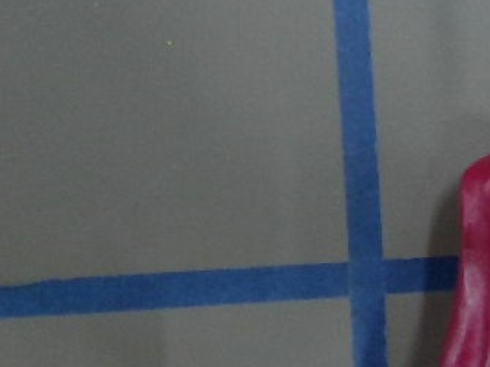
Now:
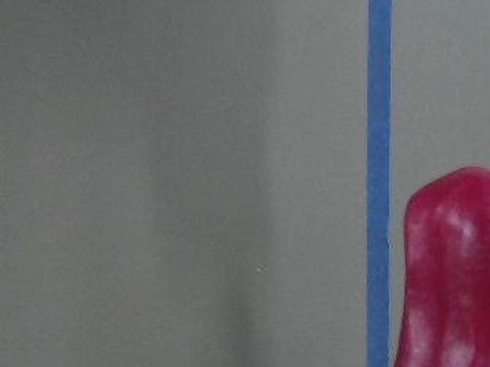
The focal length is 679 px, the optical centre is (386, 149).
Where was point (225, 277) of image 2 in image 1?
[122, 57]
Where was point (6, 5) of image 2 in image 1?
out of view
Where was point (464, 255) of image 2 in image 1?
moved
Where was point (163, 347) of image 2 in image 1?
[34, 166]
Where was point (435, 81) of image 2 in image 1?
out of view
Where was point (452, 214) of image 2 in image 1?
moved
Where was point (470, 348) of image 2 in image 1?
moved
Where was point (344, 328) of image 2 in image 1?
[309, 131]
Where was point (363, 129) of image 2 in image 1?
out of view
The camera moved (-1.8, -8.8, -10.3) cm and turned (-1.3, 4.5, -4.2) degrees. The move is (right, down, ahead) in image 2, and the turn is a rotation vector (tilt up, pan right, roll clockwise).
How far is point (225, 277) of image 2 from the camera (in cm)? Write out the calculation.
Same point in image 1: (122, 57)
Lens distortion: small
Corrected for the turn = (122, 57) rotated by (1.3, -4.5, 4.2) degrees = (66, 16)
Shift in y = 16 − 277 = -261 px
Pixels from centre = 16 − 149 = -133 px
Depth = (focal length × move down − pixels from centre × move ahead) ÷ shift = (679 × (-8.8) − (-133) × (-10.3)) ÷ (-261) = (-5975.2 − 1369.9) ÷ (-261) = -7345.1 ÷ (-261) = 28.1 cm
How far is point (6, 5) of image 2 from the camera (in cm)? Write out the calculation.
Same point in image 1: out of view, so can't triangulate
Depth by eye ≈ 26.4 cm
